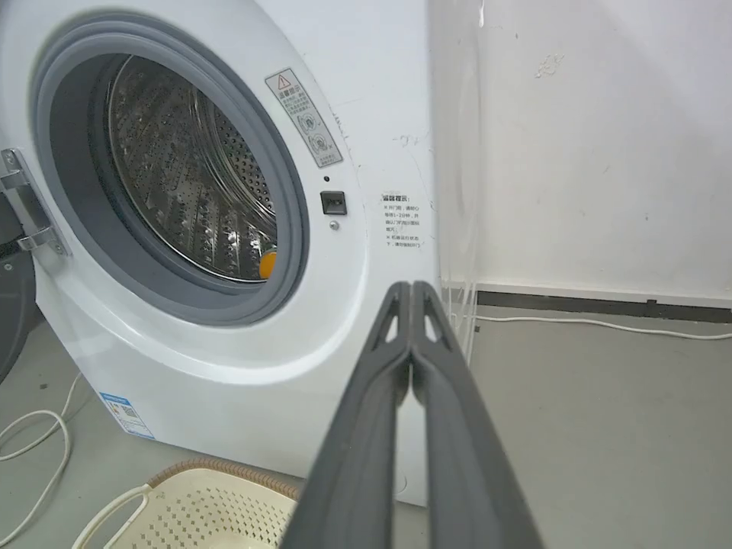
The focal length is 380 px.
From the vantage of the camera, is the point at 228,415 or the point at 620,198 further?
the point at 620,198

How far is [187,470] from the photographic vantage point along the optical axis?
1.666 ft

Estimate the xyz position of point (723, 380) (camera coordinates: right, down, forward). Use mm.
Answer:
(679, 204, 628)

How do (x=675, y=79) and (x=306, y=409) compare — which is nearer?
(x=306, y=409)

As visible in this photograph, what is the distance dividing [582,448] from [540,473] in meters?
0.09

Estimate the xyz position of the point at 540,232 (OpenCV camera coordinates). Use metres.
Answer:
(0.389, -0.094, 0.793)

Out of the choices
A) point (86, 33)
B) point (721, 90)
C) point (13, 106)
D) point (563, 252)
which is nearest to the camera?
point (86, 33)

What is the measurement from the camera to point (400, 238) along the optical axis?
313 millimetres

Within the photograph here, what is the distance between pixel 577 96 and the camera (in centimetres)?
64.3

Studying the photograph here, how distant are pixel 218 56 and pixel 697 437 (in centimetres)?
84.6

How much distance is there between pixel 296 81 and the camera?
296mm

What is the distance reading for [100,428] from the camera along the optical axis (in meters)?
0.79

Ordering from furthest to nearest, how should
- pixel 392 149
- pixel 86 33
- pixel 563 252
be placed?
pixel 563 252, pixel 86 33, pixel 392 149

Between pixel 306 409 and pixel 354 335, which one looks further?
pixel 306 409

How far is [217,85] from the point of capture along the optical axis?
1.047 ft

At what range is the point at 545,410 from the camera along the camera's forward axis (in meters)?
0.66

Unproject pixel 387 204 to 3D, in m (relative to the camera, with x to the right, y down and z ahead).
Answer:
(0.018, -0.057, 0.302)

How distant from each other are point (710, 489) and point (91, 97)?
0.98 metres

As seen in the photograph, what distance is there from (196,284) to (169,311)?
0.197ft

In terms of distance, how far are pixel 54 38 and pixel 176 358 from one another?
391 mm

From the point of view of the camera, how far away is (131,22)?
0.32 meters

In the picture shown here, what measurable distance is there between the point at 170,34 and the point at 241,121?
0.296 ft

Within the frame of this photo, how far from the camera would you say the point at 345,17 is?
0.802 ft
